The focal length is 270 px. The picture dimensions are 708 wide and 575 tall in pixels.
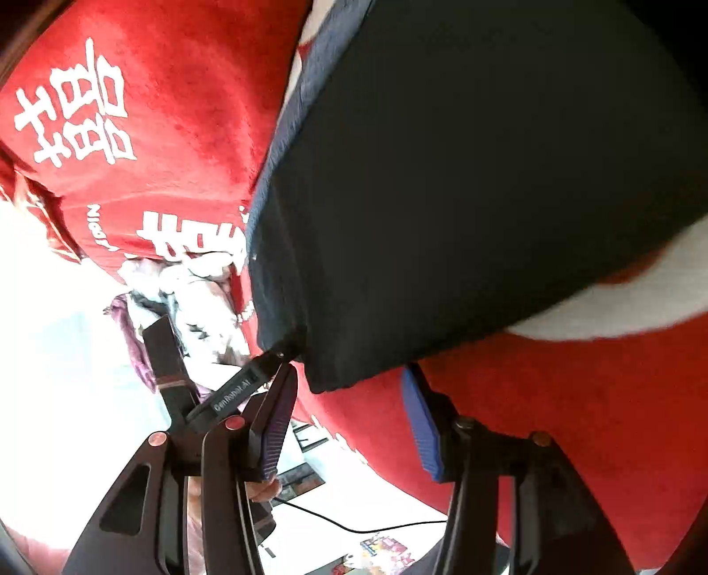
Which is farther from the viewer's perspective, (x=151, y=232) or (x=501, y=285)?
(x=151, y=232)

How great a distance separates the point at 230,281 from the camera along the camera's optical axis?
2.342ft

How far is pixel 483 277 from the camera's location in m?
0.083

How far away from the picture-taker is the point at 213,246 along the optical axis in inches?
24.65

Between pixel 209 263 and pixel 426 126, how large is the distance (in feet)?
2.274

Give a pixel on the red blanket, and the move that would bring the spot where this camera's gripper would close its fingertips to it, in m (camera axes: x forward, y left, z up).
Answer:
[155,111], offset (0.055, 0.214, 0.245)

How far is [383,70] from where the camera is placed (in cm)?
8.7

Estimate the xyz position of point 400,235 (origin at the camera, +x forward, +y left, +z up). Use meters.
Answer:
(0.111, -0.021, 0.028)

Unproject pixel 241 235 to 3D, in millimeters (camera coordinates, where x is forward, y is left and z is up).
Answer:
(615, 264, 160)

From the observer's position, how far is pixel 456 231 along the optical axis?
0.087m

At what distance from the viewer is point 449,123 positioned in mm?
75

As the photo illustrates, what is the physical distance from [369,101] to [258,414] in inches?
5.42

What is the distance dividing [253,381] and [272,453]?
0.365 feet

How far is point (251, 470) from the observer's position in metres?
0.063

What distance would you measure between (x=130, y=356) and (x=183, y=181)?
74.7 cm

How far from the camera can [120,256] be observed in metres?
0.568

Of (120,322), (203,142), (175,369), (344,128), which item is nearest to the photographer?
(344,128)

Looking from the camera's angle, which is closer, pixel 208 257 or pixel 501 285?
pixel 501 285

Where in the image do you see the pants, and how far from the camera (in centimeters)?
(487, 177), 7.1 centimeters

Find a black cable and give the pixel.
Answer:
(358, 531)
